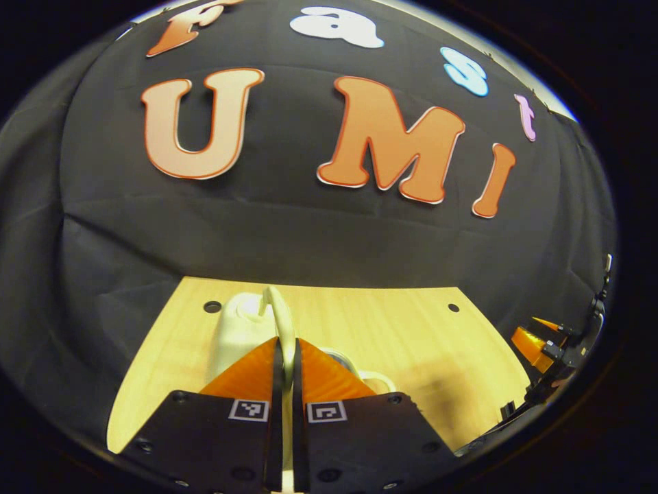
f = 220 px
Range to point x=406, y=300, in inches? ~31.6 in
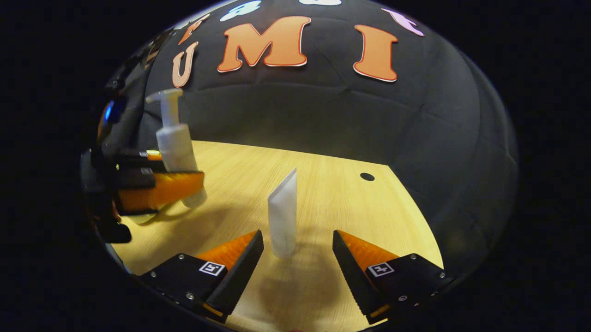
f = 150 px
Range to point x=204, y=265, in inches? ~2.5 in
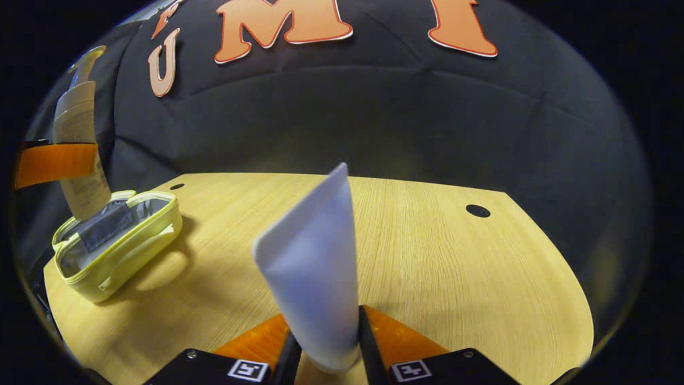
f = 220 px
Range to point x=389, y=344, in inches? ~3.3 in
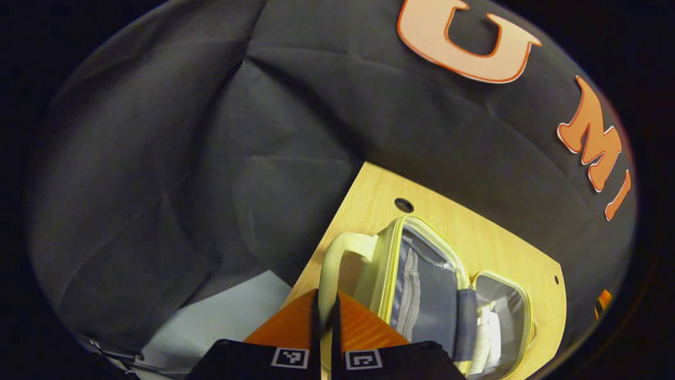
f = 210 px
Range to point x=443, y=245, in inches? ~11.3 in
